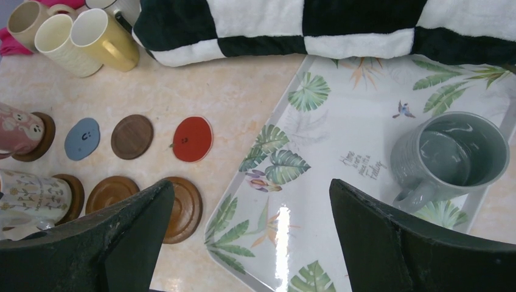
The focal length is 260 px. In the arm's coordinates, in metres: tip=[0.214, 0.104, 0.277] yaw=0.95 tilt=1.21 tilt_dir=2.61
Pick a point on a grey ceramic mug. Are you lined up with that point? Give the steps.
Grey ceramic mug: pixel (450, 155)
Where the gripper would land, going straight down: (295, 217)
Gap right in the picture ≈ 0.218 m
Gap up in the picture ≈ 0.077 m
Picture right, in the arm's axes = (cos(yaw), sin(yaw)) = (cos(0.95), sin(0.95)) = (0.582, 0.813)
Picture up, in the arm's axes = (-sin(yaw), cos(yaw)) = (-0.813, 0.582)
Move = gap right · picture right + gap up · picture up = 0.218 · (0.582, 0.813) + 0.077 · (-0.813, 0.582) = (0.064, 0.222) m
New position = tip + move = (0.214, 0.104) + (0.064, 0.222) = (0.278, 0.326) m
Distance to move = √(0.064² + 0.222²) = 0.231 m
Lined up (within 0.02 m)? 0.231 ≥ 0.02, so no
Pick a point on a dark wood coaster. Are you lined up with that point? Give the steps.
Dark wood coaster: pixel (117, 188)
Where the gripper would land, going straight down: (295, 217)
Gap right in the picture ≈ -0.314 m
Gap up in the picture ≈ 0.053 m
Picture right, in the arm's axes = (cos(yaw), sin(yaw)) = (cos(0.95), sin(0.95)) = (0.582, 0.813)
Picture up, in the arm's axes = (-sin(yaw), cos(yaw)) = (-0.813, 0.582)
Move = gap right · picture right + gap up · picture up = -0.314 · (0.582, 0.813) + 0.053 · (-0.813, 0.582) = (-0.226, -0.224) m
New position = tip + move = (0.214, 0.104) + (-0.226, -0.224) = (-0.012, -0.120) m
Distance to move = √((-0.226)² + (-0.224)²) = 0.318 m
Lined up (within 0.02 m)? 0.318 ≥ 0.02, so no
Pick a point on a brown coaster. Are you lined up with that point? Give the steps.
Brown coaster: pixel (133, 132)
Where the gripper would land, going straight down: (295, 217)
Gap right in the picture ≈ -0.298 m
Gap up in the picture ≈ 0.159 m
Picture right, in the arm's axes = (cos(yaw), sin(yaw)) = (cos(0.95), sin(0.95)) = (0.582, 0.813)
Picture up, in the arm's axes = (-sin(yaw), cos(yaw)) = (-0.813, 0.582)
Move = gap right · picture right + gap up · picture up = -0.298 · (0.582, 0.813) + 0.159 · (-0.813, 0.582) = (-0.303, -0.150) m
New position = tip + move = (0.214, 0.104) + (-0.303, -0.150) = (-0.089, -0.046) m
Distance to move = √((-0.303)² + (-0.150)²) = 0.338 m
Lined up (within 0.02 m)? 0.338 ≥ 0.02, so no
